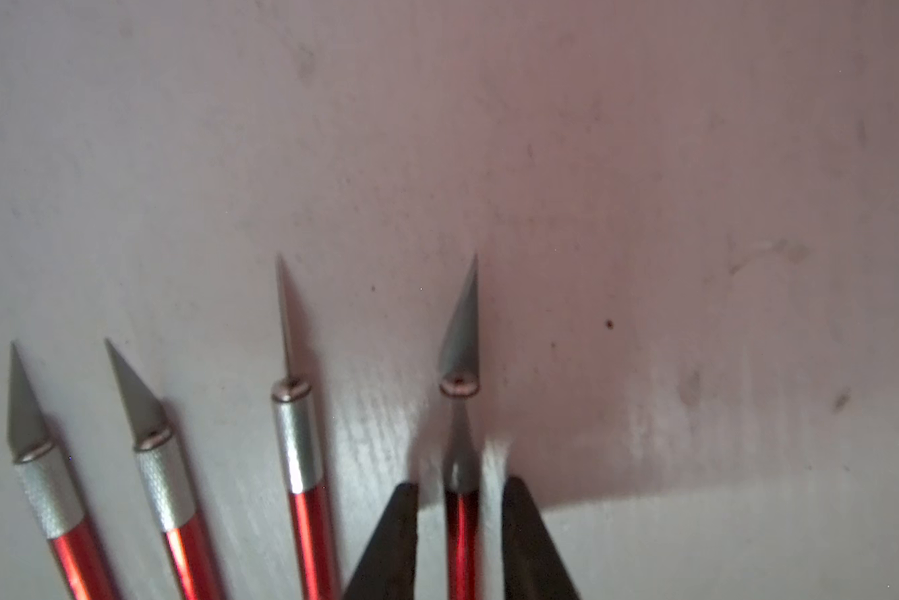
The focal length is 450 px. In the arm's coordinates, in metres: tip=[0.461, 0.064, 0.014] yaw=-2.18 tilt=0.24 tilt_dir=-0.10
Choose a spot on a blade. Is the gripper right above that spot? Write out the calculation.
Blade: at (144, 410)
Spot straight below the gripper: (465, 499)
Offset right in the image ≈ -0.072 m
Offset up in the image ≈ 0.014 m
Image right, in the arm's axes = (cos(yaw), sin(yaw)) = (cos(-2.18), sin(-2.18)) = (-0.572, -0.820)
Image up, in the arm's axes = (-sin(yaw), cos(yaw)) = (0.820, -0.572)
Move = offset right × image right + offset up × image up = -0.072 × (-0.572, -0.820) + 0.014 × (0.820, -0.572) = (0.053, 0.051) m
Target = tip + move = (0.461, 0.064) + (0.053, 0.051) = (0.514, 0.115) m
Distance to move = √(0.053² + 0.051²) = 0.074 m
Lined up (within 0.02 m)? 0.074 ≥ 0.02, so no
